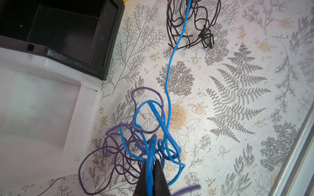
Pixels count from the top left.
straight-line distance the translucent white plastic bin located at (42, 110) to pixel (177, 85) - 23 centimetres.
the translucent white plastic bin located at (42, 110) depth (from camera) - 18 centimetres.
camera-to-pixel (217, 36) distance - 19 centimetres.
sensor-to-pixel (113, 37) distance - 16 centimetres.
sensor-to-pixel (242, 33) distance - 19 centimetres.
